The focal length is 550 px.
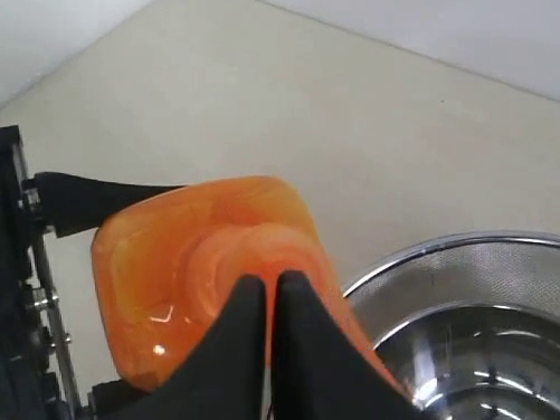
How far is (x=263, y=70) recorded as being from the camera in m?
0.591

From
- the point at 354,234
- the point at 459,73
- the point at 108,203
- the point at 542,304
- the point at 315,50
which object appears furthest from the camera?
the point at 315,50

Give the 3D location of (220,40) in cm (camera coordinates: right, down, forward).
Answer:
(-7.3, -20.8, 66.2)

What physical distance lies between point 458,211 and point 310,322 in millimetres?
330

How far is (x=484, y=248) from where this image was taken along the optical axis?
284mm

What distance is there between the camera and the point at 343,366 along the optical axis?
0.273 ft

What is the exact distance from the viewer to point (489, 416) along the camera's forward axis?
0.900ft

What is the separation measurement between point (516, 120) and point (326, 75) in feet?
0.629

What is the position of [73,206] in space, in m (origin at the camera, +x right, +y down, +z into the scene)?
(-0.083, -0.002, 0.222)

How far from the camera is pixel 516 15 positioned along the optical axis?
0.399 meters

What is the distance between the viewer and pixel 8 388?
19.6cm

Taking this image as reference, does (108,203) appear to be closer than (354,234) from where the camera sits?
Yes

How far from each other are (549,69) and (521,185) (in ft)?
0.318

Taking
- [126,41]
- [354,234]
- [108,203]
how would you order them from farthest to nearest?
[126,41] > [354,234] > [108,203]

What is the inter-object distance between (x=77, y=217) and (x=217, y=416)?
0.564ft

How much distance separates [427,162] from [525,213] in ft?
0.279

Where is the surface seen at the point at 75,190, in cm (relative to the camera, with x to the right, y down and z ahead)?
(-8.2, -0.8, 22.2)

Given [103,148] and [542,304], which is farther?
[103,148]

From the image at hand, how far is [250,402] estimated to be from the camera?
74 mm

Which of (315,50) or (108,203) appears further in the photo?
(315,50)

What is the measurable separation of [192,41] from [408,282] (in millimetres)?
499

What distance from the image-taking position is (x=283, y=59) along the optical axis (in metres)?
0.591

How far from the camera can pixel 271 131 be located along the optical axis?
0.525 metres
